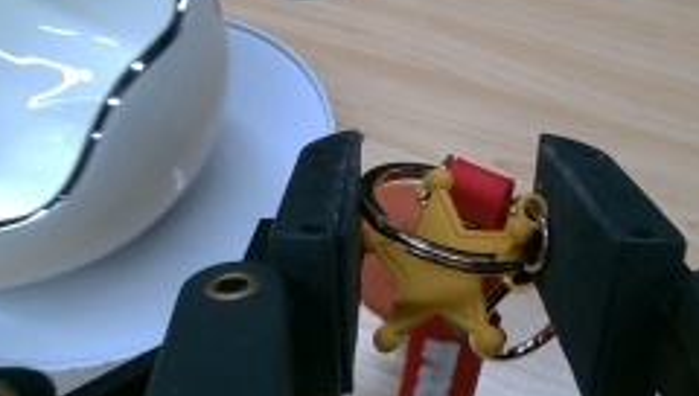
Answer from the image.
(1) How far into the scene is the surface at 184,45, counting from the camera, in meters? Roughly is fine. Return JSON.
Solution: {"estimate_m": 0.17}
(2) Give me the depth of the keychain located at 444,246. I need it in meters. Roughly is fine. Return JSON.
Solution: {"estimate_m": 0.10}
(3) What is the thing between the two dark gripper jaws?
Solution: A keychain with a yellow star
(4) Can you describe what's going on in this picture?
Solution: A dark two-jawed gripper is positioned around a keychain with a yellow star, metal rings and a red strap. To the left, a glossy white bowl or cup with a dark, wavy rim is on a round white plate. Everything is over a light wood-grain surface.
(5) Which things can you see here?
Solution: A star keychain with metal rings and a red strap, a shiny white bowl or cup with a dark rim, a round white plate, a pair of dark gripper jaws, and a light wooden surface.
